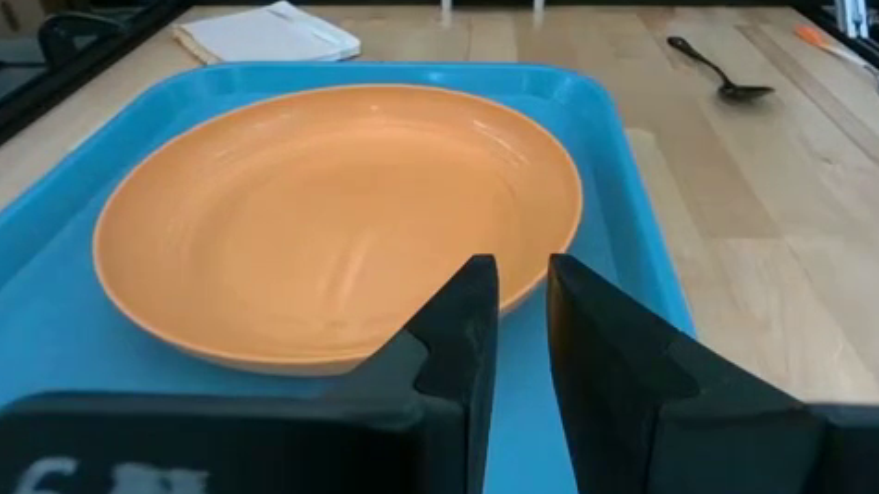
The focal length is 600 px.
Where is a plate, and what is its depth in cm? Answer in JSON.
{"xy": [287, 228], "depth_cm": 34.7}
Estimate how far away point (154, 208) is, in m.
0.332
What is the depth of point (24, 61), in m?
2.557
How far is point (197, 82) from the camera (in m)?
0.481
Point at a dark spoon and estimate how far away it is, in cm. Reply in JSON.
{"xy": [731, 91], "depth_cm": 49.5}
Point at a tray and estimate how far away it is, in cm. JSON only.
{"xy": [34, 332], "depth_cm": 28.2}
